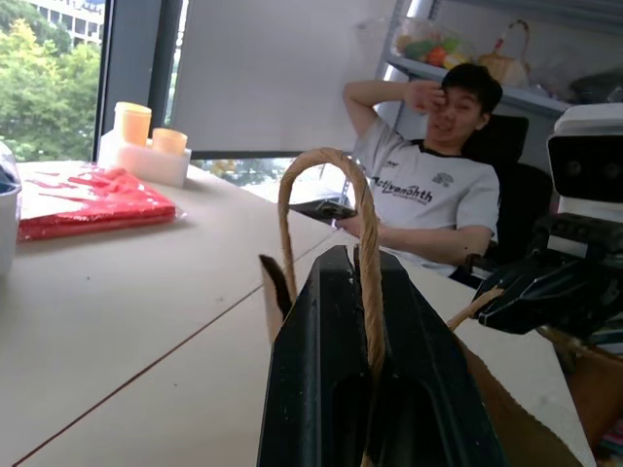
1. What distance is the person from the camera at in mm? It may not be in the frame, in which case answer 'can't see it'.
1016mm
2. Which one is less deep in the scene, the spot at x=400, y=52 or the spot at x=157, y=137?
the spot at x=157, y=137
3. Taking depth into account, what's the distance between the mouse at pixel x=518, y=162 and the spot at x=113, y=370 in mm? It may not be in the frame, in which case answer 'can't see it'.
can't see it
